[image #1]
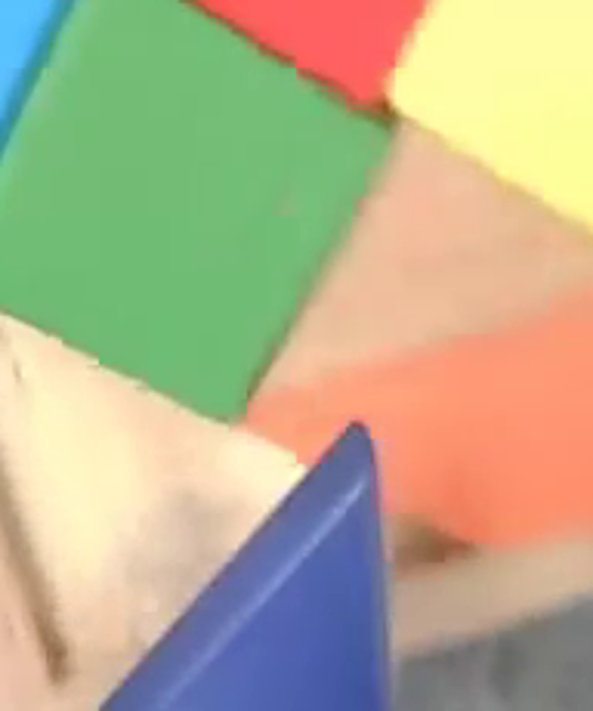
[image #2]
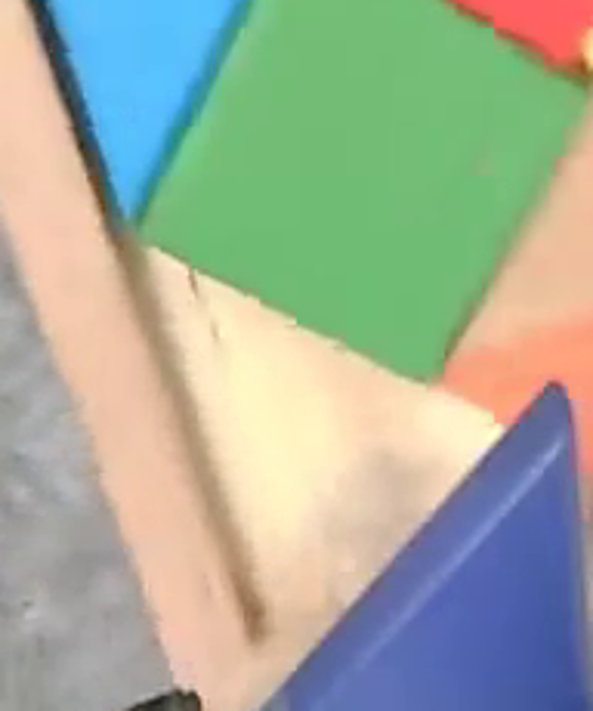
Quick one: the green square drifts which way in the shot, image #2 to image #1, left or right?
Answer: left
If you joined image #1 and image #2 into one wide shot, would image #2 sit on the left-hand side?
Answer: yes
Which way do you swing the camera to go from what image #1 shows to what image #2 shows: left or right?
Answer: left
